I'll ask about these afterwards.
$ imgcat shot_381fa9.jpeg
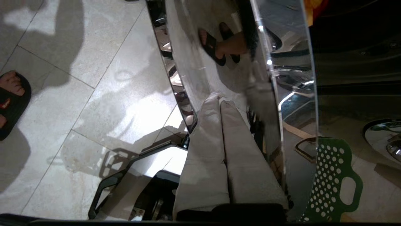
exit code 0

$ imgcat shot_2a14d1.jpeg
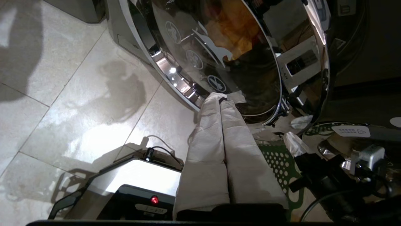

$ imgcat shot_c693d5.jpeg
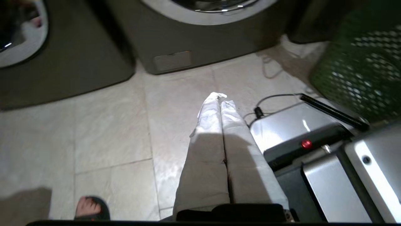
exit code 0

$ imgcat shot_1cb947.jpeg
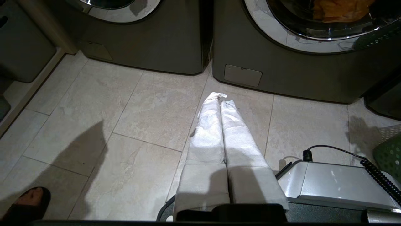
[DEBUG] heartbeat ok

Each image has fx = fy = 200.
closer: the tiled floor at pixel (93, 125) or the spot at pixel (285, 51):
the spot at pixel (285, 51)
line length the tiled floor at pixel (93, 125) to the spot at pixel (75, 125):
11.6cm
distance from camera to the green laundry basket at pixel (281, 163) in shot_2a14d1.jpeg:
97.6cm
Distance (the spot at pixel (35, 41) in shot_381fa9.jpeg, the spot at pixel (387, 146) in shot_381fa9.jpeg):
165.0cm
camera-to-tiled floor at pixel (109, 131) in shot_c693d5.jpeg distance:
105.3cm
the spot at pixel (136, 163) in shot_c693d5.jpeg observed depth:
98.6cm
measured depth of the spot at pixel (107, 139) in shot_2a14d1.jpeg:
102.7cm
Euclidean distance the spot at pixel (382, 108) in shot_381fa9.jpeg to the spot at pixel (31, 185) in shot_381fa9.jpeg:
146.7cm
